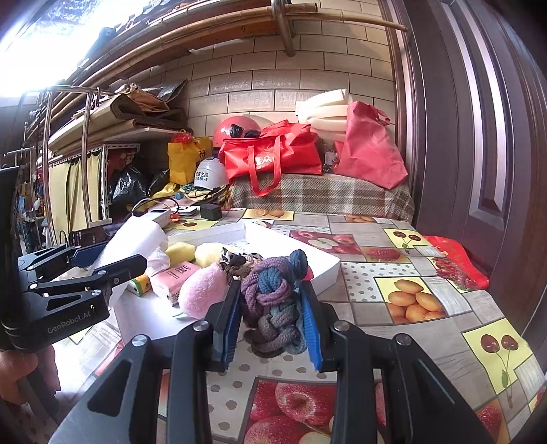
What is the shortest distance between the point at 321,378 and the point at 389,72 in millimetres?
1378

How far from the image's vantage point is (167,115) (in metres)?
0.943

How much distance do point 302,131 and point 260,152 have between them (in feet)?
0.600

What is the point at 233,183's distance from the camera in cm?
85.0

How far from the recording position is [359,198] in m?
0.724

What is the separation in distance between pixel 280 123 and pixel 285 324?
0.860m

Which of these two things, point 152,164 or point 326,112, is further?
point 152,164

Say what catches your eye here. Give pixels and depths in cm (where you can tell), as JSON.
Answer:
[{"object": "pink plush", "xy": [201, 290], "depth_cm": 21.2}, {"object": "fruit-print tablecloth", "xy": [410, 301], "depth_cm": 25.7}, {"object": "purple-blue braided rope knot", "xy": [273, 297]}, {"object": "tissue pack", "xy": [174, 277], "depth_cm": 25.8}]

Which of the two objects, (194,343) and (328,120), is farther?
(328,120)

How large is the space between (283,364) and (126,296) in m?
0.235

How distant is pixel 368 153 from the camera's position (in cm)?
67.3

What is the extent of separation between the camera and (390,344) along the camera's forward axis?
0.067 metres

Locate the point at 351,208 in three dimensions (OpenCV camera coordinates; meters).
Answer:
(0.302, -0.086, 0.748)

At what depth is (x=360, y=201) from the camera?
2.380 feet

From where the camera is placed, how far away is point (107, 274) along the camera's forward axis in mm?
116

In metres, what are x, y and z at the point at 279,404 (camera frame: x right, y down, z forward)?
(0.007, 0.144, 0.132)

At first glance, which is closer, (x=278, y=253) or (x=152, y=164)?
(x=278, y=253)

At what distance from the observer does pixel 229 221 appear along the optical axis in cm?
61.1
